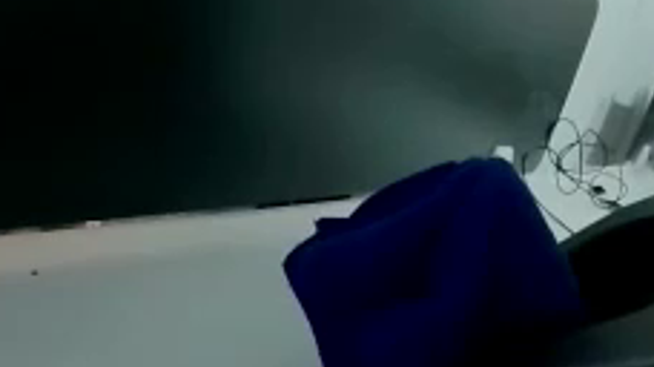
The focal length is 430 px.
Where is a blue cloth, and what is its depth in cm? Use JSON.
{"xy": [446, 273], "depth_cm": 11.6}
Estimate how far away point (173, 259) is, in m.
0.246
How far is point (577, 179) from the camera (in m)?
0.607
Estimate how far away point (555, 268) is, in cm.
12.4
